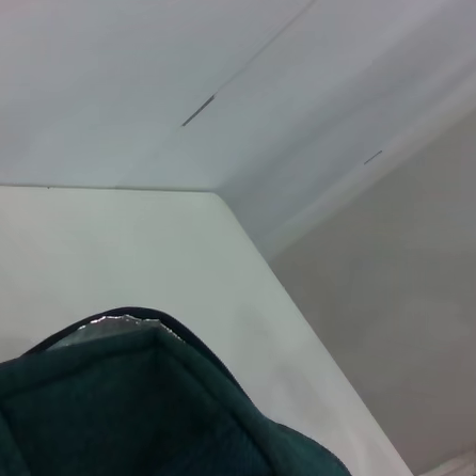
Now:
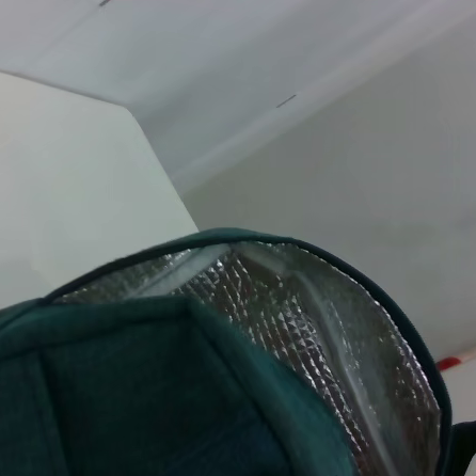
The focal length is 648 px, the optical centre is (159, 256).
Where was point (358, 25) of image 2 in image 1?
[430, 86]
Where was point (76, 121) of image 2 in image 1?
[169, 216]
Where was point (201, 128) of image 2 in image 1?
[287, 194]
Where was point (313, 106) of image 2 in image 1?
[400, 156]
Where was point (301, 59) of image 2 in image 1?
[378, 123]
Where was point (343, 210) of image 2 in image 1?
[443, 254]
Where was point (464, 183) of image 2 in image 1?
out of view
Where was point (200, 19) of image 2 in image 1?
[271, 116]
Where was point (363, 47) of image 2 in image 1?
[441, 101]
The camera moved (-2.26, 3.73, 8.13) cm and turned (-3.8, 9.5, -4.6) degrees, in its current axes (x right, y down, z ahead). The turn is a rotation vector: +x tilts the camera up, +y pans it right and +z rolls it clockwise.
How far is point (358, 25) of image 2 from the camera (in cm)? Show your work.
Same point in image 1: (430, 86)
Lens distortion: small
Without the rotation = (430, 86) rotated by (3.8, -9.5, 4.6) degrees = (328, 67)
Shift in y = 67 - 25 = 42 px
Pixels from centre = 67 - 256 = -189 px
Depth = (focal length × move down - pixels from centre × move ahead) / shift = (648 × 3.73 - (-189) × 8.13) / 42 = (2417.04 - (-1536.57)) / 42 = 3953.61 / 42 = 94.1 cm
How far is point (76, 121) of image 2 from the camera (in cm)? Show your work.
Same point in image 1: (169, 216)
Lens distortion: small
Without the rotation = (169, 216) rotated by (3.8, -9.5, 4.6) degrees = (66, 168)
Shift in y = 168 - 121 = 47 px
Pixels from centre = 168 - 256 = -88 px
Depth = (focal length × move down - pixels from centre × move ahead) / shift = (648 × 3.73 - (-88) × 8.13) / 47 = (2417.04 - (-715.44)) / 47 = 3132.48 / 47 = 66.6 cm
